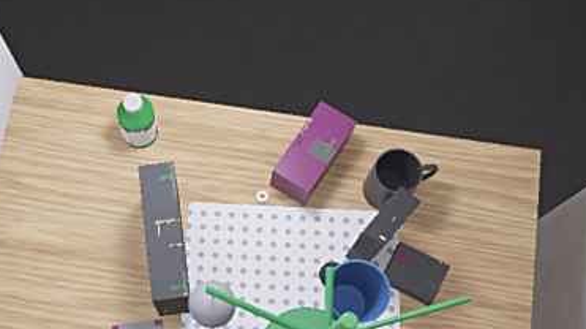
(1) Estimate how far from the lens the mug located at x=394, y=176 is. Report lengths in feet.
Solution: 4.5 feet.
(2) Need to know how much deeper the point at x=566, y=111 is than the box located at x=165, y=239. Report lengths in feet.
Solution: Approximately 4.1 feet.
(3) Seen from the camera, which is farther off, the cup located at x=359, y=291 or the point at x=267, y=195?
Solution: The point at x=267, y=195 is the more distant one.
